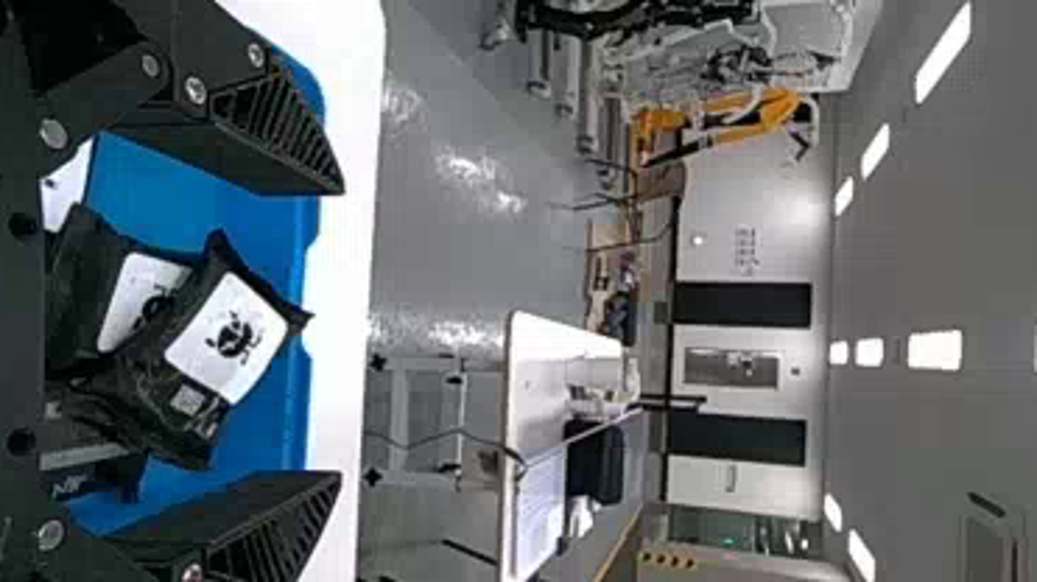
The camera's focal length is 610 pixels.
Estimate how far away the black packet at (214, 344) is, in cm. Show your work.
Real size ≈ 12.2 cm
Edge pixels: (124, 441), (269, 286)
Apparent size = sqrt((269 - 124)^2 + (441 - 286)^2) = 212 px
Distance = focal length * real size / apparent size = 610 * 12.2 / 212 = 35.1 cm
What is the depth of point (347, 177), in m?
0.61
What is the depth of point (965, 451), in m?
4.08
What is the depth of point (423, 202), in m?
2.40
